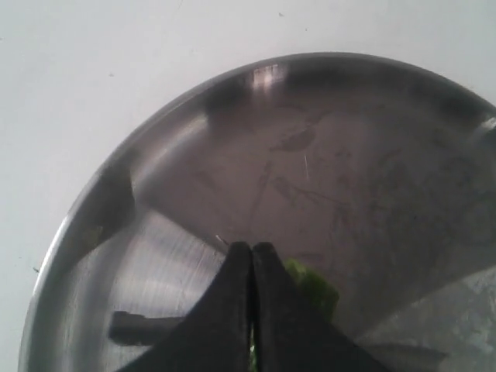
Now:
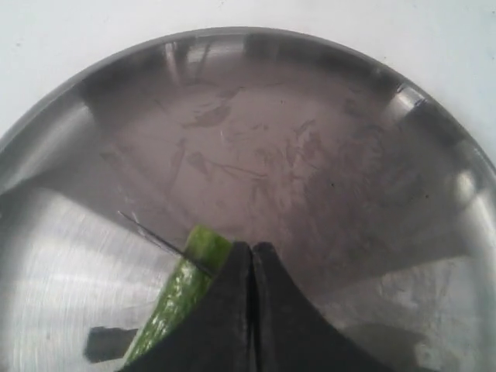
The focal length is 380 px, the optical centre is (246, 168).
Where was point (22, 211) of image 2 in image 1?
[124, 225]
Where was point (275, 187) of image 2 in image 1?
[356, 217]
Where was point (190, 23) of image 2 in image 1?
[281, 45]
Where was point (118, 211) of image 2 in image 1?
[207, 230]
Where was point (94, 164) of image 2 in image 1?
[187, 183]
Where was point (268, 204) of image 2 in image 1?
[348, 234]
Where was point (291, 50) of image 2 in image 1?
[382, 78]
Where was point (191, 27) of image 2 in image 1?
[282, 49]
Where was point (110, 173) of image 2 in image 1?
[201, 193]
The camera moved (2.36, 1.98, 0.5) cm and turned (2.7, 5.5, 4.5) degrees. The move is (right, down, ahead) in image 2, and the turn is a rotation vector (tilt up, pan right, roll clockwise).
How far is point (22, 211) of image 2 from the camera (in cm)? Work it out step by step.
In image 1: (124, 225)
Lens distortion: small
Corrected for the turn = (124, 225) rotated by (-2.7, -5.5, -4.5) degrees = (87, 257)
Shift in x = 87 - 22 = 65 px
Pixels from centre = 87 - 246 = -159 px
Depth = (focal length * move right - pixels from centre * move ahead) / shift = (380 * 2.36 - (-159) * 0.5) / 65 = (896.8 - (-79.5)) / 65 = 976.3 / 65 = 15.0 cm
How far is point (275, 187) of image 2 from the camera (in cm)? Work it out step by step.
In image 1: (356, 217)
Lens distortion: small
Corrected for the turn = (356, 217) rotated by (-2.7, -5.5, -4.5) degrees = (322, 227)
Shift in x = 322 - 275 = 47 px
Pixels from centre = 322 - 246 = 76 px
Depth = (focal length * move right - pixels from centre * move ahead) / shift = (380 * 2.36 - 76 * 0.5) / 47 = (896.8 - 38) / 47 = 858.8 / 47 = 18.3 cm
